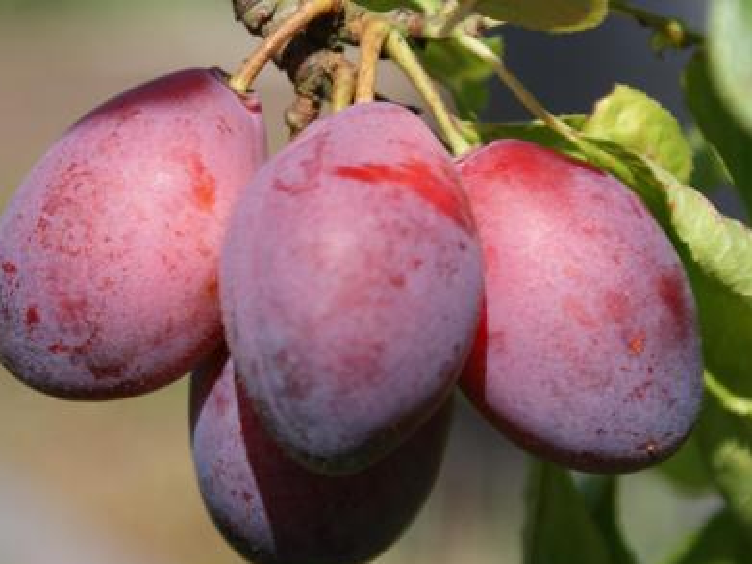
Estimate the camera's range to the plum cluster. [mm] Reply in plain English.
The plum cluster lies at roughly 303 millimetres from the camera.
Estimate the camera's range to the dark purple plum at column 352, row 287. [mm] Reply in plain English.
Looking through the camera, the dark purple plum at column 352, row 287 is about 303 millimetres away.
How far back from the lens is the spot at column 610, row 445, in mm? Reply in plain English.
The depth at the spot at column 610, row 445 is 324 millimetres.
Measure how much further back the green leaf at column 735, row 149 is relative to the spot at column 20, row 305. [mm] Reply in plain English.
The camera's distance to the green leaf at column 735, row 149 is greater than its distance to the spot at column 20, row 305 by 52 millimetres.
Looking at this photo, what's the depth of the green stem at column 427, row 91, in mm? Reply in plain English.
From the viewpoint of this photo, the green stem at column 427, row 91 is 342 millimetres away.
What depth does the camera see the spot at column 74, row 376 at, in mm? Reply in plain English.
Looking through the camera, the spot at column 74, row 376 is about 332 millimetres away.
How far from the camera would you say the spot at column 416, row 24 is, in mm? Reply in plain English.
The depth at the spot at column 416, row 24 is 347 millimetres.
Distance from the spot at column 416, row 24 to the green leaf at column 735, row 149, in mm? Reply in plain English.
The distance separating the green leaf at column 735, row 149 and the spot at column 416, row 24 is roughly 66 millimetres.
